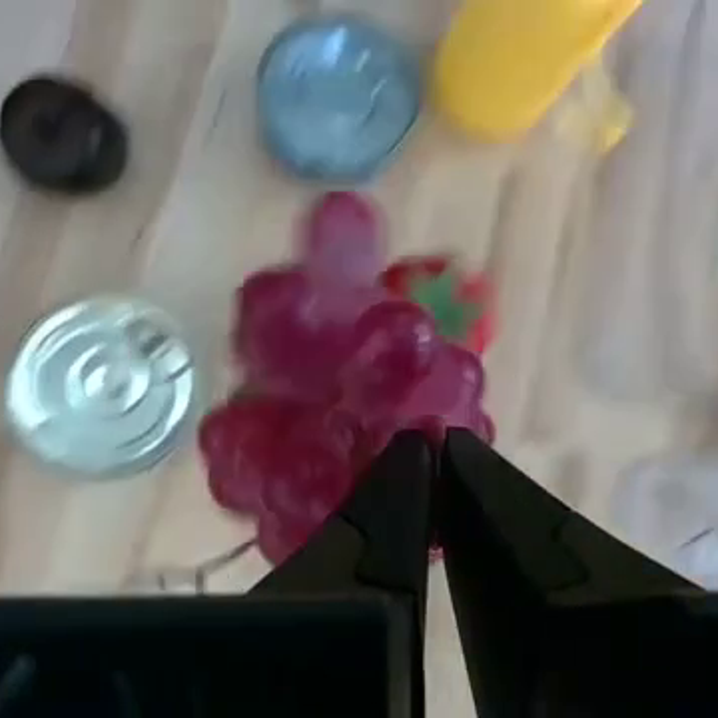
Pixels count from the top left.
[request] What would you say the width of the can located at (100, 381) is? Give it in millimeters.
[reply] Approximately 80 mm.
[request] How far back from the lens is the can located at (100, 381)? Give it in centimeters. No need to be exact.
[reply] Approximately 29 cm.
